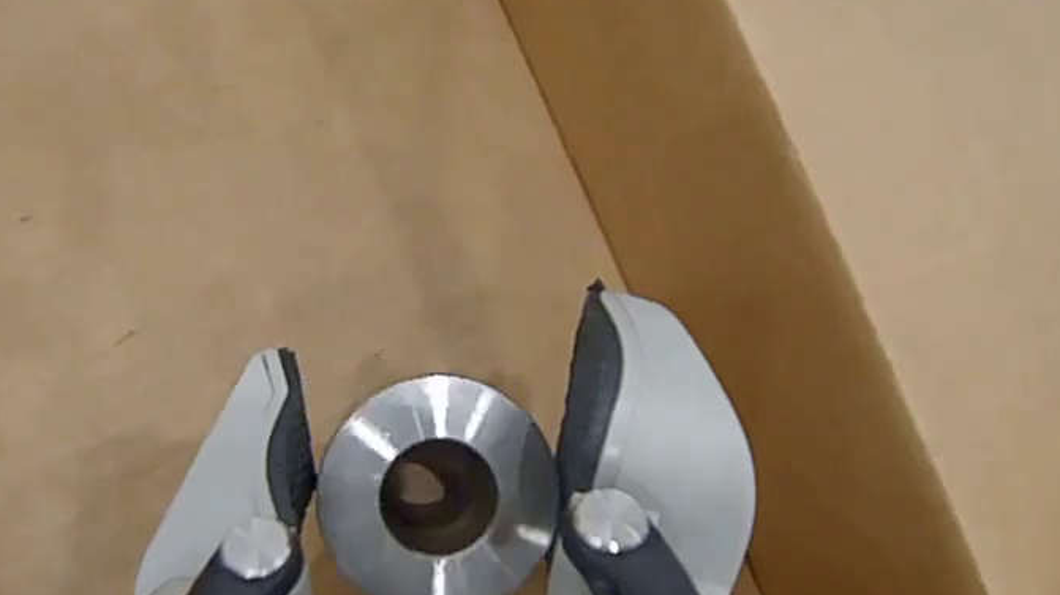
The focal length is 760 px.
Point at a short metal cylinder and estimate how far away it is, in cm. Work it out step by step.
Position in the image: (435, 497)
Edges: (359, 587), (519, 405)
Apparent span = √((519 - 359)² + (587 - 405)²) = 242 px
True span ≈ 3.7 cm
Distance from the camera = focal length · true span / apparent span = 760 · 3.7 / 242 = 11.6 cm
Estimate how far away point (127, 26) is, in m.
0.17
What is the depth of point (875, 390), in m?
0.11
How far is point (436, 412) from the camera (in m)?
0.12
